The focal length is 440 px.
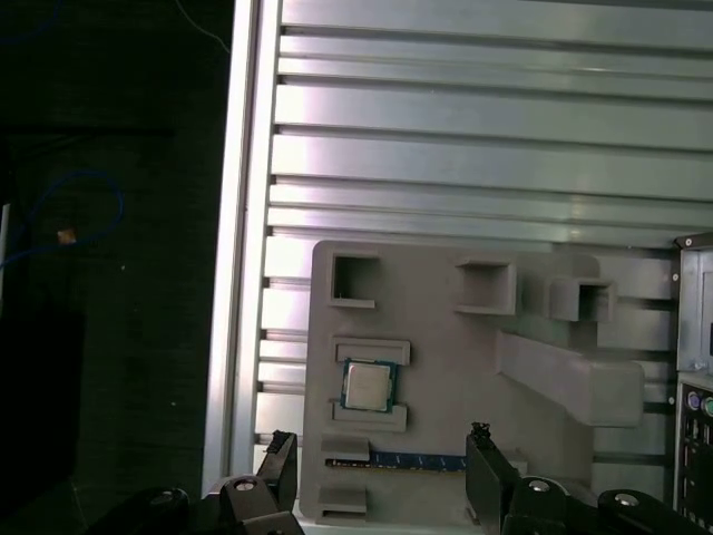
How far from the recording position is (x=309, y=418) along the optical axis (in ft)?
1.080

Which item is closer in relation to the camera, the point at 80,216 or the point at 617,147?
the point at 617,147

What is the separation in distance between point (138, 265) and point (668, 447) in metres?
1.219

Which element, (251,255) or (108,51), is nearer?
(251,255)

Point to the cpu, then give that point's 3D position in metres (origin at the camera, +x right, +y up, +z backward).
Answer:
[365,386], at (0.006, -0.081, -0.316)

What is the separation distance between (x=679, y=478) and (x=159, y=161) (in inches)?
50.24

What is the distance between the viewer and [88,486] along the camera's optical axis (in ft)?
3.857

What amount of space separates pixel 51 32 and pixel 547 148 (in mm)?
1461

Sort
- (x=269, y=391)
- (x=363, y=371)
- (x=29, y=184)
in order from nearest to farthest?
1. (x=363, y=371)
2. (x=269, y=391)
3. (x=29, y=184)

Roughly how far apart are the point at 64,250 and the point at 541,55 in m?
1.289

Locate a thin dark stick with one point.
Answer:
[413,458]

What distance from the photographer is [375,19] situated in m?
0.346

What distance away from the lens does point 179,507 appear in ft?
0.310

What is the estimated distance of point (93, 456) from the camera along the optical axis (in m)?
1.178

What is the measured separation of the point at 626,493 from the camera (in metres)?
0.100

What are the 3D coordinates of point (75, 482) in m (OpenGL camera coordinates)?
(-0.762, -0.565, -1.177)

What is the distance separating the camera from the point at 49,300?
3.924 feet

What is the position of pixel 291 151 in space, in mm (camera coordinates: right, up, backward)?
(-51, 95, -344)

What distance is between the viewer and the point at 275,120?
345 millimetres
